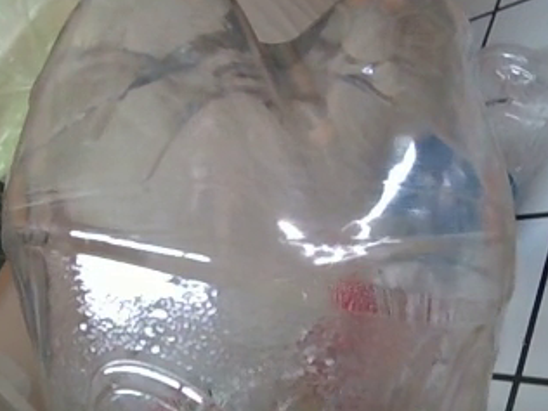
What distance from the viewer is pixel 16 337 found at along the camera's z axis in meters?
0.757

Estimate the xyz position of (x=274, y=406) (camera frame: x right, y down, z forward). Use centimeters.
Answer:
(0.0, 2.2, 7.5)

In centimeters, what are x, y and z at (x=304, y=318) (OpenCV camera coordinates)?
(0.3, 1.3, 7.8)

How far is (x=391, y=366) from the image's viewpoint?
0.259 ft

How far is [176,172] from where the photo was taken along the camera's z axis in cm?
8.6

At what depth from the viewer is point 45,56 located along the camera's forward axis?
31.5 centimetres

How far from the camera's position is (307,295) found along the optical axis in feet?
0.258

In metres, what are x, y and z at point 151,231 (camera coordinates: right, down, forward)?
(-0.015, 0.003, 0.082)

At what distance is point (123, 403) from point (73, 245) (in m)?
0.020

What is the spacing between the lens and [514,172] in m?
0.432

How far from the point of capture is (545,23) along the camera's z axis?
495 mm

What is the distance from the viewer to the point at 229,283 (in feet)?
0.259

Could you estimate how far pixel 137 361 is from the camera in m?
0.078
